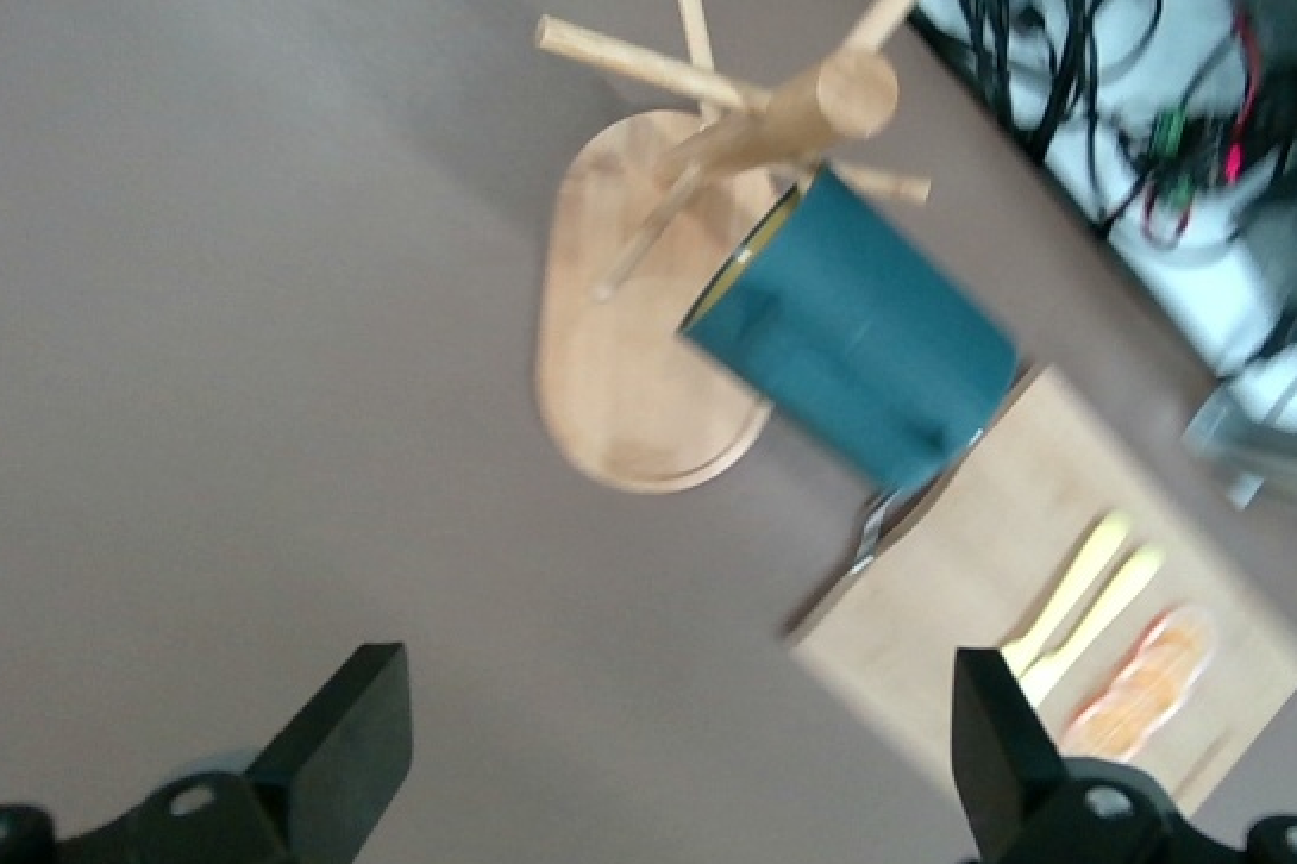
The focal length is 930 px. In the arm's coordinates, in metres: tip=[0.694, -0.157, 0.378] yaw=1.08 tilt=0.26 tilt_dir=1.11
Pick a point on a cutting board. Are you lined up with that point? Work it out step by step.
Cutting board: pixel (638, 408)
Spot straight below the gripper: (549, 414)
Offset right in the image ≈ 0.051 m
Offset up in the image ≈ 0.001 m
Image right, in the arm's axes = (cos(yaw), sin(yaw)) = (cos(1.08), sin(1.08)) = (0.471, 0.882)
Image up, in the arm's axes = (-sin(yaw), cos(yaw)) = (-0.882, 0.471)
Move = offset right × image right + offset up × image up = 0.051 × (0.471, 0.882) + 0.001 × (-0.882, 0.471) = (0.023, 0.045) m
New position = tip + move = (0.694, -0.157) + (0.023, 0.045) = (0.717, -0.112) m
Distance to move = √(0.023² + 0.045²) = 0.051 m
Lined up (within 0.02 m)? 0.051 ≥ 0.02, so no
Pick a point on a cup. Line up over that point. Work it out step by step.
Cup: pixel (829, 312)
Spot straight below the gripper: (549, 414)
Offset right in the image ≈ 0.074 m
Offset up in the image ≈ 0.063 m
Image right, in the arm's axes = (cos(yaw), sin(yaw)) = (cos(1.08), sin(1.08)) = (0.471, 0.882)
Image up, in the arm's axes = (-sin(yaw), cos(yaw)) = (-0.882, 0.471)
Move = offset right × image right + offset up × image up = 0.074 × (0.471, 0.882) + 0.063 × (-0.882, 0.471) = (-0.021, 0.095) m
New position = tip + move = (0.694, -0.157) + (-0.021, 0.095) = (0.673, -0.062) m
Distance to move = √((-0.021)² + 0.095²) = 0.097 m
Lined up before the move (within 0.02 m)? 0.097 ≥ 0.02, so no
